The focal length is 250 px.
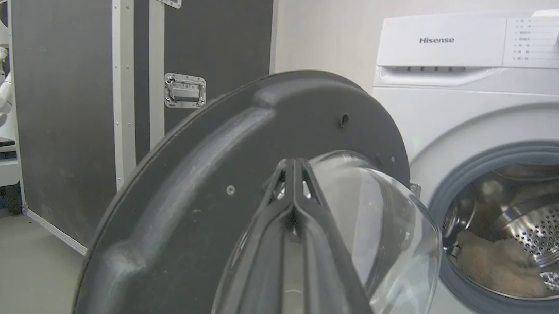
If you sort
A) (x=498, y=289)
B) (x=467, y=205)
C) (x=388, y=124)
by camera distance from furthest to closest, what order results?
(x=467, y=205) > (x=498, y=289) > (x=388, y=124)

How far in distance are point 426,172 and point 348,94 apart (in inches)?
12.01

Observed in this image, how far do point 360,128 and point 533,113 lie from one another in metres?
0.318

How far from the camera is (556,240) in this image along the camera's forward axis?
57.1 centimetres

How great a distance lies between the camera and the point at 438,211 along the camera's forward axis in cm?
45.2

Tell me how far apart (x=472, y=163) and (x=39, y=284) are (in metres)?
1.434

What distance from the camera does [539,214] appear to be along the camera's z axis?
2.013 ft

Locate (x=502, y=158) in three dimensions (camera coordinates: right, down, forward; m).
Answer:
(0.375, 0.004, 0.388)

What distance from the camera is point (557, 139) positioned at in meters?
0.344

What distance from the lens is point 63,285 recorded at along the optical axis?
96.3cm

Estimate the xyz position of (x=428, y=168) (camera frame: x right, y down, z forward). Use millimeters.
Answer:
(282, 22, 456)

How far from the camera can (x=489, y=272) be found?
0.570 metres

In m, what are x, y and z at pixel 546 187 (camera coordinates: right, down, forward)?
(0.713, 0.083, 0.598)

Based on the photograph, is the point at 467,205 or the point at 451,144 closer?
the point at 451,144

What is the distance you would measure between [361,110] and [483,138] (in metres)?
0.287

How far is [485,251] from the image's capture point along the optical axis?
1.978 feet

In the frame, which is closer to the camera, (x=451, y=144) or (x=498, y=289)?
(x=451, y=144)

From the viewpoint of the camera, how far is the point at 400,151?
358 millimetres

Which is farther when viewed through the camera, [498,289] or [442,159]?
[498,289]

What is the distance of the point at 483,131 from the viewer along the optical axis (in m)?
0.399

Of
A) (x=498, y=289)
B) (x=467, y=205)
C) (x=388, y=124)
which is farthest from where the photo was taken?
(x=467, y=205)

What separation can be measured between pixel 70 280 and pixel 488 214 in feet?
4.852

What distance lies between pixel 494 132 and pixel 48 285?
1.453 meters
